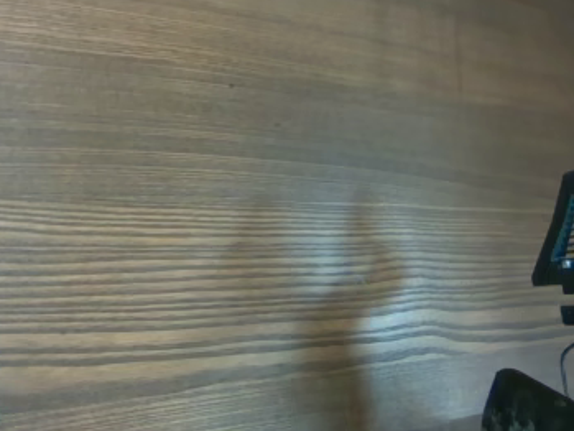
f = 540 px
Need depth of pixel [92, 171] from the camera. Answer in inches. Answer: 15.6
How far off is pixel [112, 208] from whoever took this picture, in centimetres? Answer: 40.1
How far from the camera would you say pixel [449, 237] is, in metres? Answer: 0.558
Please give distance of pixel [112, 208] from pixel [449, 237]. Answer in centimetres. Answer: 33.8
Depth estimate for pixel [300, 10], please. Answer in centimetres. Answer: 51.3
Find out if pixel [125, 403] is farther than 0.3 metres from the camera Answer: Yes
